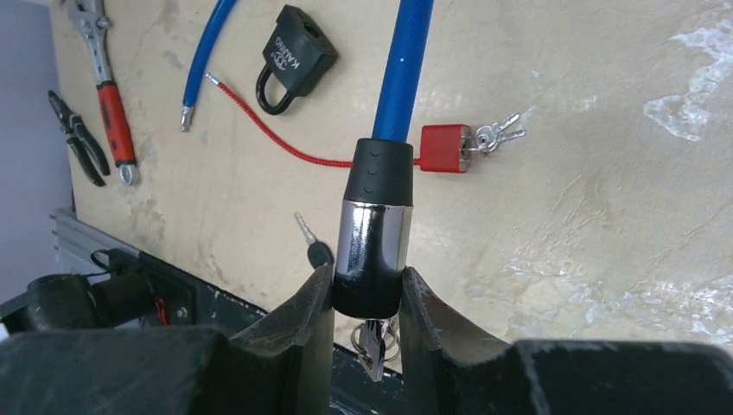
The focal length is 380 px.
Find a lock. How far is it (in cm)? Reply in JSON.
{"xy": [298, 52], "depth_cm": 29.6}
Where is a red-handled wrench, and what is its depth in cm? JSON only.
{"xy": [87, 16], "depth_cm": 46.1}
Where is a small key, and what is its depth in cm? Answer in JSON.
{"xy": [319, 251], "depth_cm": 35.8}
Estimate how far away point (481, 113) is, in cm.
26.2
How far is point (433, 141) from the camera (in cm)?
26.4
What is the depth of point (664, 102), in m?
0.210
